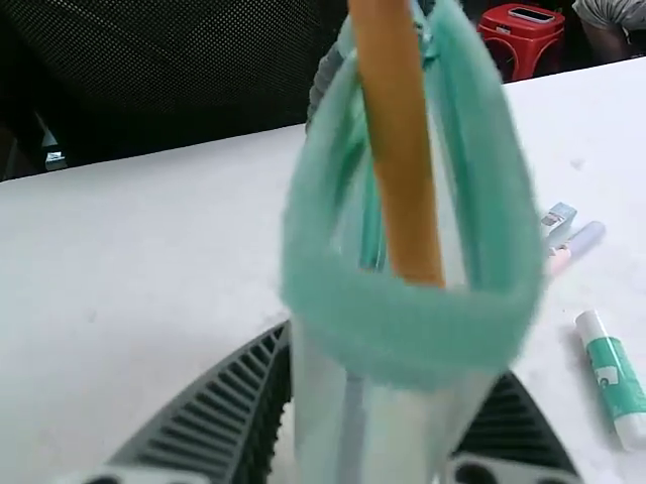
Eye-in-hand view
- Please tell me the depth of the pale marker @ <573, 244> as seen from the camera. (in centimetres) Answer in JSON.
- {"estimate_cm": 29.1}
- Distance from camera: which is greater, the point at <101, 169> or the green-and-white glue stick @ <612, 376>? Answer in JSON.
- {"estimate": "point at <101, 169>"}
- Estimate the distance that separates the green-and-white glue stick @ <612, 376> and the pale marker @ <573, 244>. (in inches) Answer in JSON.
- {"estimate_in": 4.3}
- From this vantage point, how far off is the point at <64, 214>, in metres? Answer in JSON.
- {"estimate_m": 0.292}
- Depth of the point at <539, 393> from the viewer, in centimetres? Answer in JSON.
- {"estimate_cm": 23.2}
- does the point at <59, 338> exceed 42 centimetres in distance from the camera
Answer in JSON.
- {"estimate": false}
